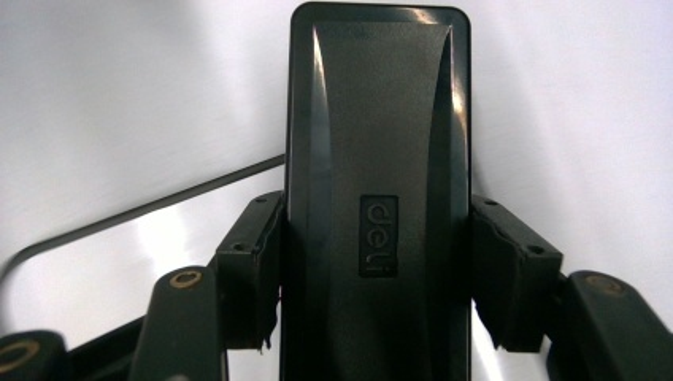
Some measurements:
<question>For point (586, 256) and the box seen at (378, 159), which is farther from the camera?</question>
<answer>Point (586, 256).</answer>
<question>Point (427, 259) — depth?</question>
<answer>7.6 cm.</answer>
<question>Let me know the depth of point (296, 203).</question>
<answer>7.8 cm.</answer>
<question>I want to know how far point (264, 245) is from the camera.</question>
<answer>6.4 cm.</answer>
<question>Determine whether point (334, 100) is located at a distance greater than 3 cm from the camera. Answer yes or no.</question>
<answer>Yes.</answer>
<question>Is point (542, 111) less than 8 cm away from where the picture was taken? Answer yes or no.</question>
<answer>No.</answer>
